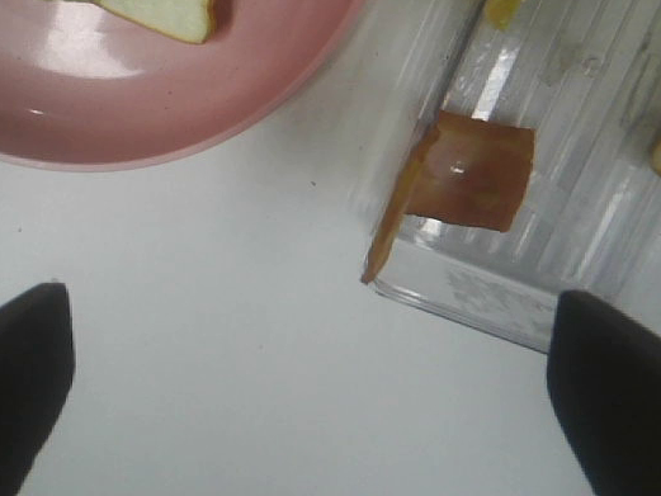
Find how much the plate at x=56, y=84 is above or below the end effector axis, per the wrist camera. 18 millimeters up
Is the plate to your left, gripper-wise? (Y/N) Y
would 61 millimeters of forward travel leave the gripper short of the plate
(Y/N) Y
